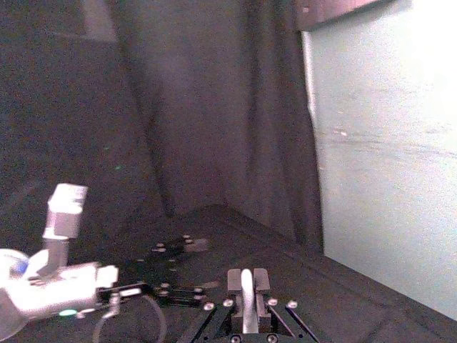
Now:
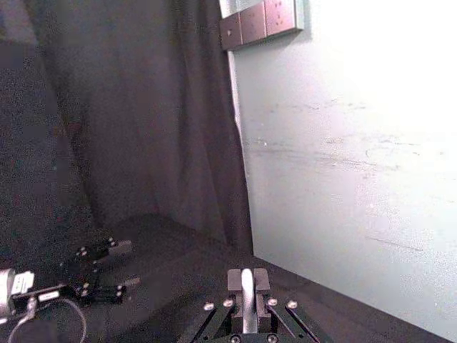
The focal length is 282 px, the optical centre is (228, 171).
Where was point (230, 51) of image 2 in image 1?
[306, 31]
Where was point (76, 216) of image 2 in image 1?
[149, 206]
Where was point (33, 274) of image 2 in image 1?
[116, 269]
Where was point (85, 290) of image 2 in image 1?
[164, 290]
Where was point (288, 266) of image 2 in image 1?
[366, 269]
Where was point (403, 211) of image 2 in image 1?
out of view
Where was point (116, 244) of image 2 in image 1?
[192, 242]
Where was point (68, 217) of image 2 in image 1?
[142, 207]
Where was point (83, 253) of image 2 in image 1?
[161, 249]
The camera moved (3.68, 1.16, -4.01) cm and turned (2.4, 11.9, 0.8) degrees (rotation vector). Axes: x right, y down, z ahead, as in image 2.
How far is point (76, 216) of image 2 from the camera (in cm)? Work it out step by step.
In image 1: (149, 206)
Lens distortion: small
Without the rotation = (149, 206) rotated by (-2.4, -11.9, -0.8) degrees = (81, 223)
Shift in y = 223 − 216 = 7 px, too small to triangulate
Depth ≈ 79.7 cm
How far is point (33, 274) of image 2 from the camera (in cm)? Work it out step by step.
In image 1: (116, 269)
Lens distortion: small
Without the rotation = (116, 269) rotated by (-2.4, -11.9, -0.8) degrees = (40, 297)
Shift in y = 297 − 274 = 23 px
Pixels from centre = 297 − 171 = 126 px
Depth = (focal length × move down − pixels from centre × move ahead) / shift = (282 × 1.16 − 126 × (-4.01)) / 23 = (327.12 − (-505.26)) / 23 = 832.38 / 23 = 36.2 cm
